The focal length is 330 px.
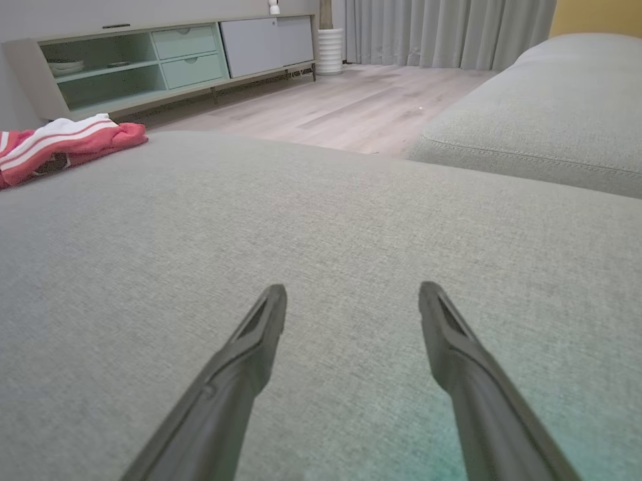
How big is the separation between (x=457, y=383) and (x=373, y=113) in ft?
6.90

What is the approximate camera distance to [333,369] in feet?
0.42

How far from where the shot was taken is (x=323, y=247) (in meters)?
0.20

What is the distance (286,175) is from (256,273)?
0.14 metres

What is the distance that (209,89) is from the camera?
2620 millimetres

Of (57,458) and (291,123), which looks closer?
(57,458)

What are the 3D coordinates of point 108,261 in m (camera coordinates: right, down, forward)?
(-0.133, 0.014, 0.216)

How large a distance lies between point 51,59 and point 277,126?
1161mm

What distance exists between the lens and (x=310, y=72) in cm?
329.2

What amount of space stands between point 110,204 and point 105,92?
6.964 ft

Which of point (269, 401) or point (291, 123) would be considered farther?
point (291, 123)

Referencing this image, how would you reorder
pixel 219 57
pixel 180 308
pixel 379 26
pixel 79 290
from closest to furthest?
pixel 180 308 < pixel 79 290 < pixel 219 57 < pixel 379 26

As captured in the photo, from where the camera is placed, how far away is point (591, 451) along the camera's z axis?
91 mm

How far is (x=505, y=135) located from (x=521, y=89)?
0.24m

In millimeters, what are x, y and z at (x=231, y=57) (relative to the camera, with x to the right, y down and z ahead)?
(-586, -1204, 2295)

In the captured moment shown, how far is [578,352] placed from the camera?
4.72 inches

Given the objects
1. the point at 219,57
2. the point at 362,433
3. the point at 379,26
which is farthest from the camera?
the point at 379,26

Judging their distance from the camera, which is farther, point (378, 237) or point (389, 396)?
point (378, 237)

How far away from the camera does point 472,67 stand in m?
3.22

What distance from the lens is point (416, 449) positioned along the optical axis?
10.0 centimetres

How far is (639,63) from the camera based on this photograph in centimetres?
84.7

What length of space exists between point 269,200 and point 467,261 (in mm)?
155

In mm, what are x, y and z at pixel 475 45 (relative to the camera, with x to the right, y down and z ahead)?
(1470, -1855, 3125)
